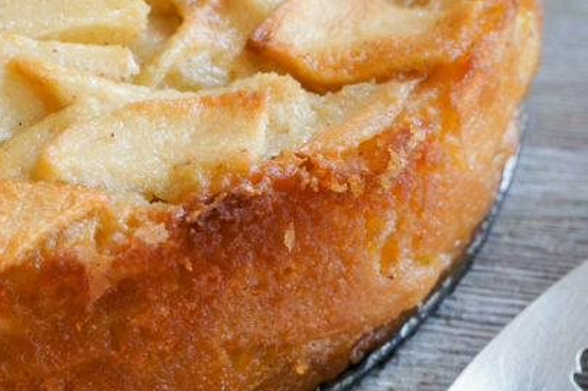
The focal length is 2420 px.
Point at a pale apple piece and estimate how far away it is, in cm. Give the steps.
Position in the image: (163, 145)
Endpoints: (33, 172), (267, 124)
Size in pixels = √((267 - 33)² + (172 - 124)²) = 239 px
Real size ≈ 3.8 cm
Distance = focal length × real size / size in pixels = 2420 × 3.8 / 239 = 38.5 cm
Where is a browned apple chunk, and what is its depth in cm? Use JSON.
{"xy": [25, 5], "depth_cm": 40.5}
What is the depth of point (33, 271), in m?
0.368
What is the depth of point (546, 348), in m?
0.414
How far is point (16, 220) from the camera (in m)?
0.370
